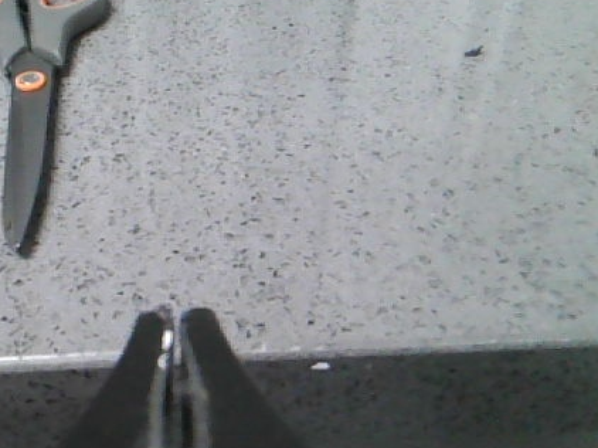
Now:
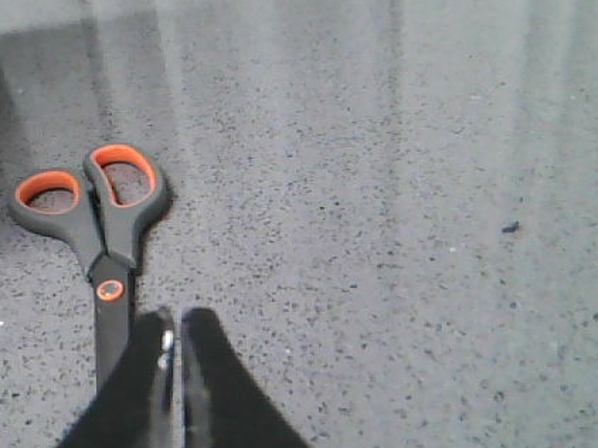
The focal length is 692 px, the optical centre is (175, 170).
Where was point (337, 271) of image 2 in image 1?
[285, 82]
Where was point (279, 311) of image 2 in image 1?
[218, 113]
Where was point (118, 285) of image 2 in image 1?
[39, 76]
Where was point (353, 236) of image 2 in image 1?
[305, 53]
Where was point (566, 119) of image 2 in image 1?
out of view
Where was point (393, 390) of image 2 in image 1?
[334, 184]
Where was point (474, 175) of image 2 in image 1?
[438, 6]
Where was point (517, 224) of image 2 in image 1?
[481, 50]
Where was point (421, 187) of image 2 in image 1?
[382, 15]
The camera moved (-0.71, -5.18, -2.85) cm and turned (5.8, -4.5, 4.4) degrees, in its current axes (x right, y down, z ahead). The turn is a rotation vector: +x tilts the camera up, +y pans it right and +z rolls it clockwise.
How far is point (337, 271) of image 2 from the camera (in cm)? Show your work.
Match in image 1: (285, 82)
Lens distortion: small
Corrected for the turn = (285, 82) rotated by (-5.8, 4.5, -4.4) degrees = (336, 141)
Parallax in y = 141 - 271 = -130 px
Pixels from centre = 141 - 170 = -29 px
Depth = (focal length * move down - pixels from centre * move ahead) / parallax = (692 * (-5.18) - (-29) * (-2.85)) / (-130) = (-3584.56 - 82.65) / (-130) = -3667.21 / (-130) = 28.2 cm
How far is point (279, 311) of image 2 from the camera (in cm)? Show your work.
Match in image 1: (218, 113)
Lens distortion: small
Corrected for the turn = (218, 113) rotated by (-5.8, 4.5, -4.4) degrees = (271, 178)
Parallax in y = 178 - 311 = -133 px
Pixels from centre = 178 - 170 = 8 px
Depth = (focal length * move down - pixels from centre * move ahead) / parallax = (692 * (-5.18) - 8 * (-2.85)) / (-133) = (-3584.56 - (-22.8)) / (-133) = -3561.76 / (-133) = 26.8 cm
